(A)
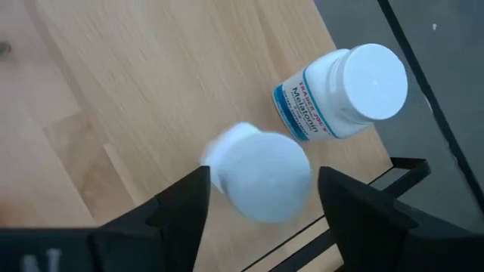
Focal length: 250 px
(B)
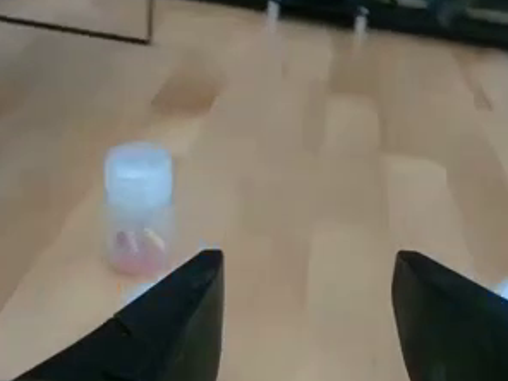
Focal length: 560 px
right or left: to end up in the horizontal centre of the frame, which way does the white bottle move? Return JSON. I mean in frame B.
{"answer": "right"}
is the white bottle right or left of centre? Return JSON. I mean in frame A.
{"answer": "right"}
